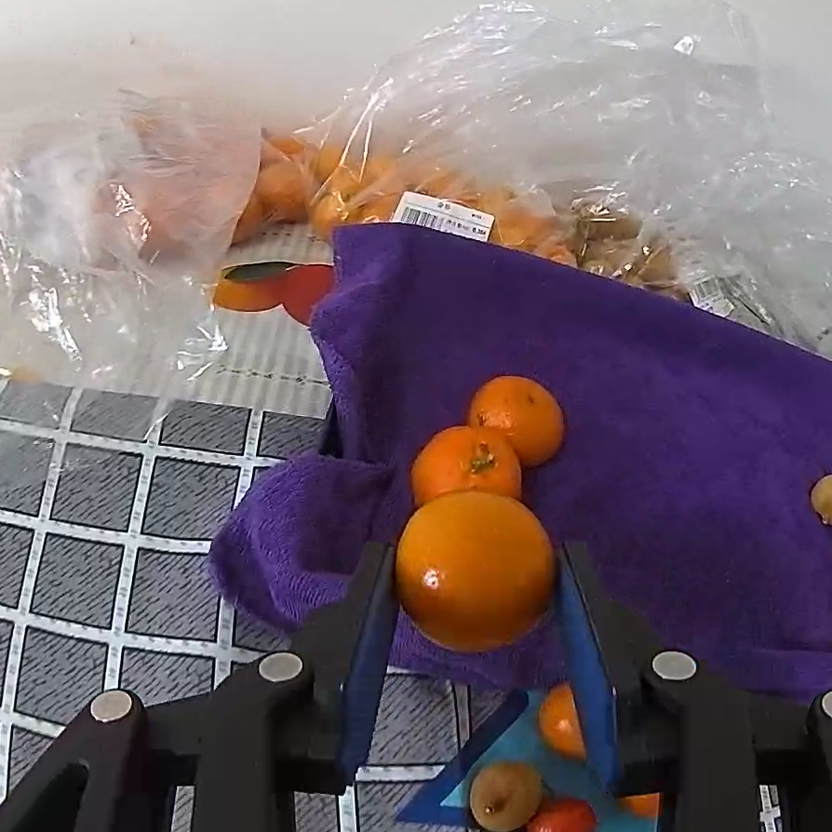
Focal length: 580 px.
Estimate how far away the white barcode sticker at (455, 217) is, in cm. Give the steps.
True span ≈ 5.7 cm
Edge pixels: (396, 205), (493, 226)
Apparent span = √((493 − 396)² + (226 − 205)²) = 99 px
Depth = focal length × true span / apparent span = 580 × 5.7 / 99 = 33.4 cm
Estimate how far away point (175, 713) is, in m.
0.07
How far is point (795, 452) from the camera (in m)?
0.30
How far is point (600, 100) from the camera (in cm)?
32.6
